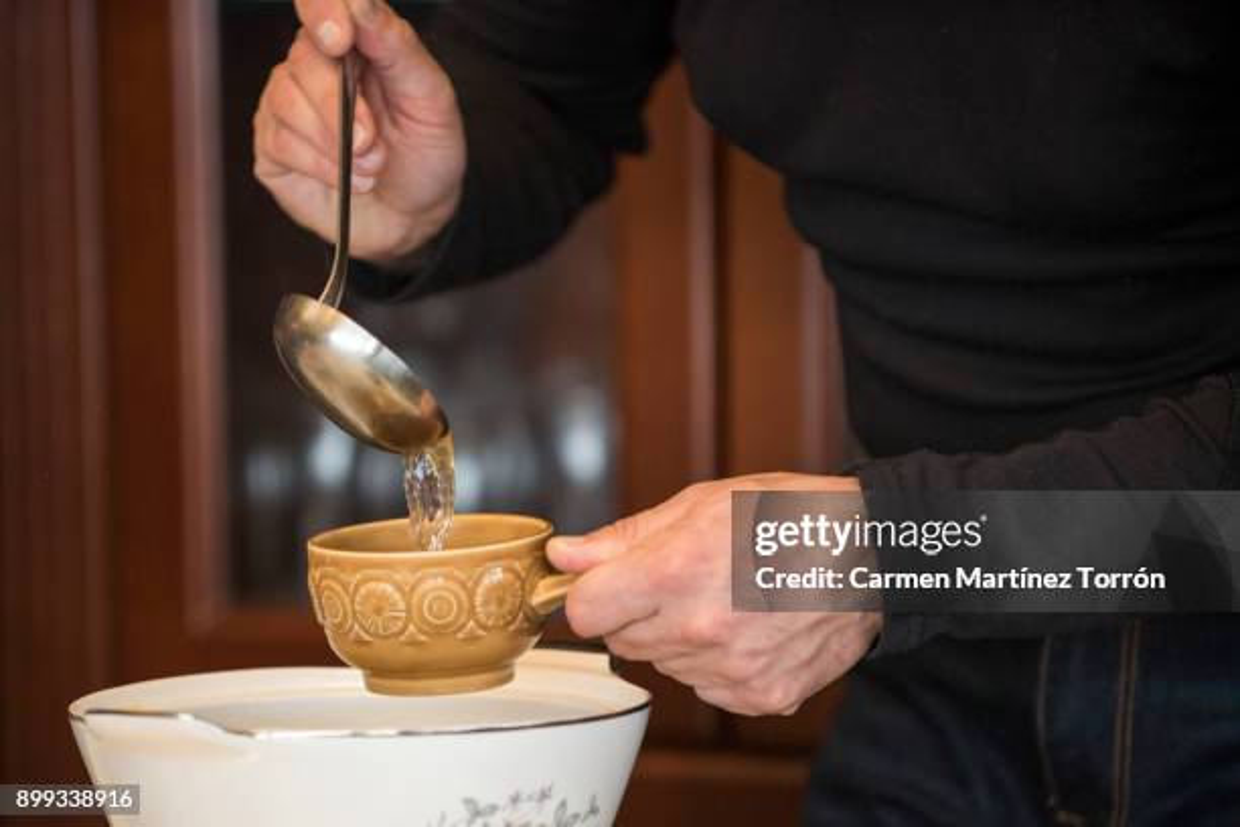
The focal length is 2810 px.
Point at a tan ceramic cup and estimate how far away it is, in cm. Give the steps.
Pixel: (434, 600)
Opposite edges: (315, 609), (566, 590)
Apparent span = √((566 − 315)² + (609 − 590)²) = 252 px
Real span ≈ 11.1 cm
Distance from the camera = focal length × real span ÷ apparent span = 2810 × 11.1 ÷ 252 = 123.8 cm
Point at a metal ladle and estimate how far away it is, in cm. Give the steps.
Pixel: (349, 345)
Opposite edges: (341, 61), (377, 446)
Apparent span = √((377 − 341)² + (446 − 61)²) = 387 px
Real span ≈ 18.1 cm
Distance from the camera = focal length × real span ÷ apparent span = 2810 × 18.1 ÷ 387 = 131.4 cm
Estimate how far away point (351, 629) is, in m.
1.245
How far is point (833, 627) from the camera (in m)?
1.305
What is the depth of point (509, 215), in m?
1.621
